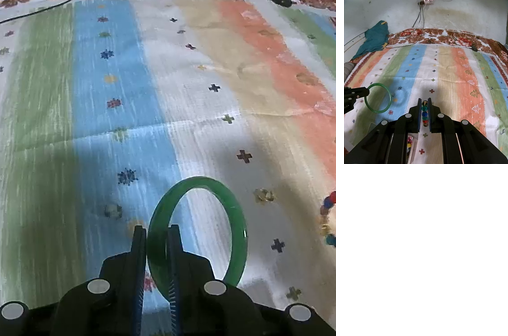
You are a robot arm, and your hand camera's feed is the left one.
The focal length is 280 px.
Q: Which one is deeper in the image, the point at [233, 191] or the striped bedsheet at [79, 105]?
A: the striped bedsheet at [79, 105]
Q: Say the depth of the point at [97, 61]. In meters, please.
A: approx. 0.401 meters
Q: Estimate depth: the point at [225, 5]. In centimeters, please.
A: approx. 55.3 centimeters
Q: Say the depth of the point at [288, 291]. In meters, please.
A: approx. 0.246 meters
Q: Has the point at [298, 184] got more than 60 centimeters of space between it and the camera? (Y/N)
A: N
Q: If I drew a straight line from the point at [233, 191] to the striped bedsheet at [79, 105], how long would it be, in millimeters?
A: approx. 226 millimeters
